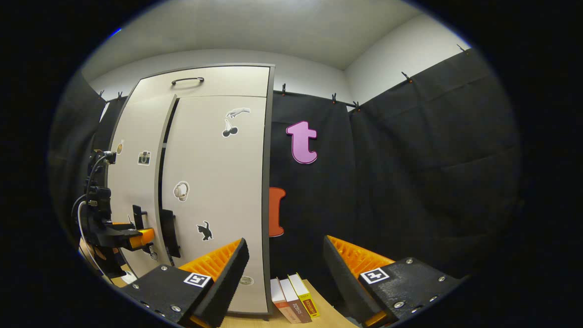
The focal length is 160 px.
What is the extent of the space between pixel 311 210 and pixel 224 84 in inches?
30.27

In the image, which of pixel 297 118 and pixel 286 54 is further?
pixel 286 54

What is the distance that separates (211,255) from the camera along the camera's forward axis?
0.093 m

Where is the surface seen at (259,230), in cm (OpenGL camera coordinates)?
(-7.2, -17.2, -32.8)

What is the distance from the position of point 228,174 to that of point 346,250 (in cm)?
29.8

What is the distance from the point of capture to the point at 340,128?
3.206 feet

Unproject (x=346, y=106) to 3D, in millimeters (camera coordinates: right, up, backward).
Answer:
(426, 499, -1088)

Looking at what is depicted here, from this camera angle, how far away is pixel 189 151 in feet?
1.038

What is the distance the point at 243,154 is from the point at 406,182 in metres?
0.756

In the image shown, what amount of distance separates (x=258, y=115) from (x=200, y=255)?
0.427m

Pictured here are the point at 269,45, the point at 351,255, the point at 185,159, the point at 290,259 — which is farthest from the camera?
the point at 269,45

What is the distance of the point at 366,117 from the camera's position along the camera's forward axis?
0.956m

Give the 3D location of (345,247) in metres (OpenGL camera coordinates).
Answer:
(0.048, -0.080, -0.112)

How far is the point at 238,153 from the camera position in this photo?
1.141ft

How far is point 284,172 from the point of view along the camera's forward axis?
831 millimetres

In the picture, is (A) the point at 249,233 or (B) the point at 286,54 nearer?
(A) the point at 249,233

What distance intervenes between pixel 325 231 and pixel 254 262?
1.949ft

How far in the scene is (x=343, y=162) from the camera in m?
0.923

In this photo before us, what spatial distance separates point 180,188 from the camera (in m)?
0.296

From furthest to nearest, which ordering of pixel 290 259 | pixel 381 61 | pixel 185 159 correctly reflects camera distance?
pixel 381 61 > pixel 290 259 > pixel 185 159

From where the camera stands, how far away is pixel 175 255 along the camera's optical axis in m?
0.231

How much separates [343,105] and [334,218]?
2.872ft

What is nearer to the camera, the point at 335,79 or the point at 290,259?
the point at 290,259
